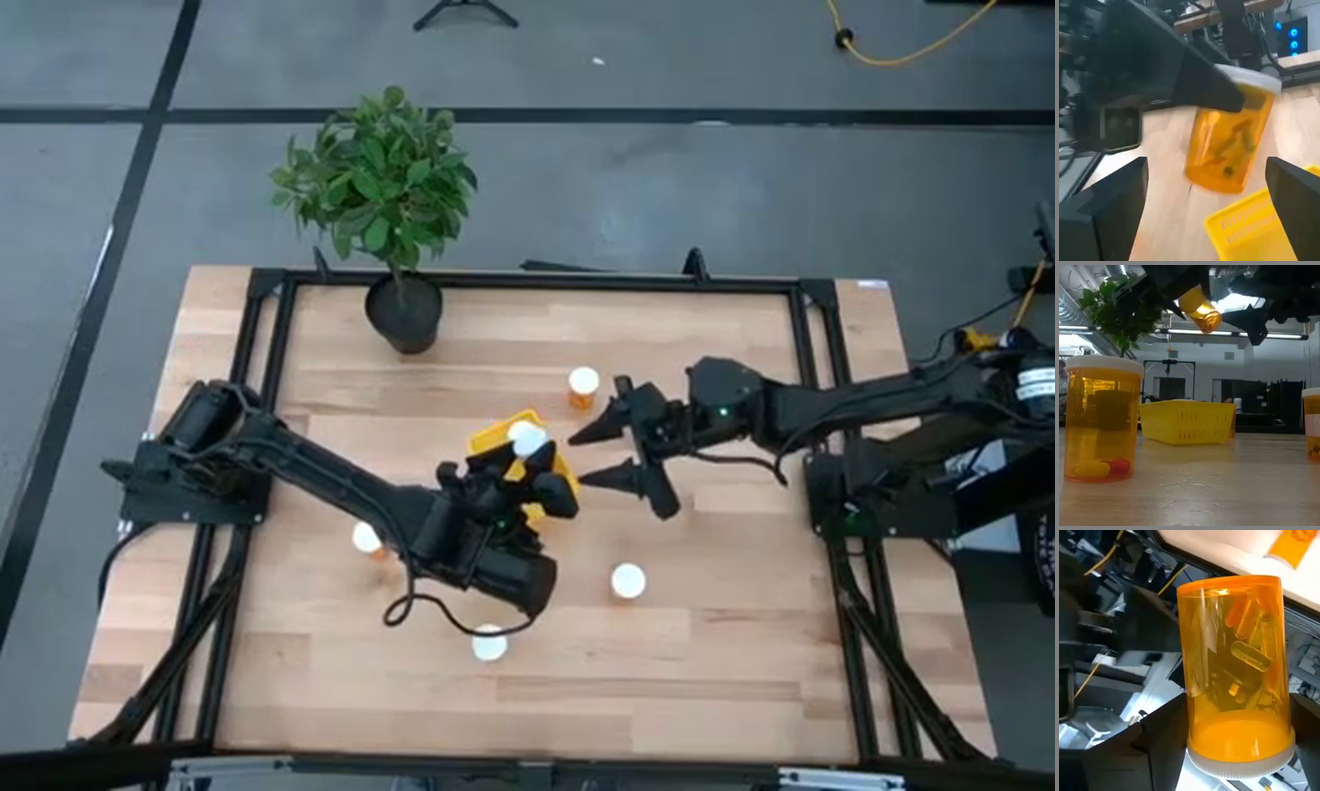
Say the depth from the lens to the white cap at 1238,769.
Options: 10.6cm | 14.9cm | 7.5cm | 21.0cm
7.5cm
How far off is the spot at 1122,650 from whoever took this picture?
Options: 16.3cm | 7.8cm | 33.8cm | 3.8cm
16.3cm
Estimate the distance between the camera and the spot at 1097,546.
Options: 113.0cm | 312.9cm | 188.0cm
188.0cm
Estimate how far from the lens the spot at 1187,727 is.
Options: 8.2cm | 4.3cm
8.2cm
